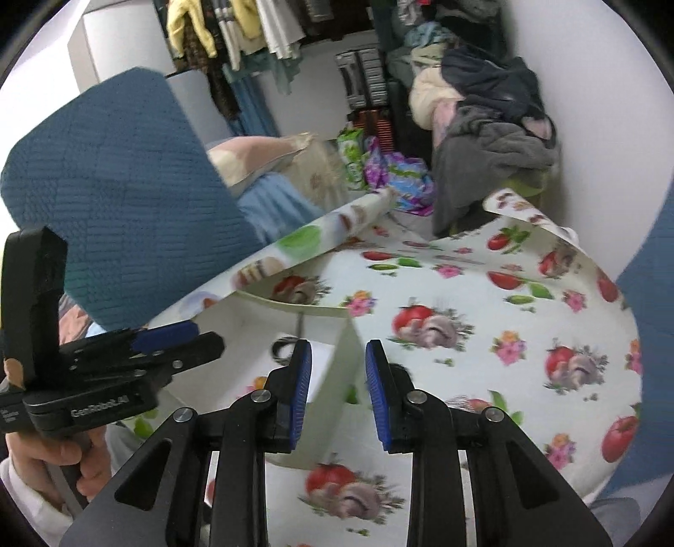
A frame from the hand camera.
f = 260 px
Operator: what depth is the point at (x=361, y=373) at
Report lengths in cm. Roughly is fine. Answer in JSON.
Robot: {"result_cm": 33}
Operator: what depth is the point at (x=373, y=87) at
Report lengths in cm. Roughly is fine. Answer in JSON.
Robot: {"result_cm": 119}
Operator: what depth is the point at (x=346, y=351) at
Report lengths in cm. Roughly is fine. Answer in JSON.
Robot: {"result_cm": 28}
Operator: what depth is the point at (x=486, y=196) at
Report lengths in cm. Roughly is fine. Answer in JSON.
Robot: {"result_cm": 57}
Operator: what depth is the point at (x=325, y=88) at
Report lengths in cm. Roughly is fine. Answer in JSON.
Robot: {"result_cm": 175}
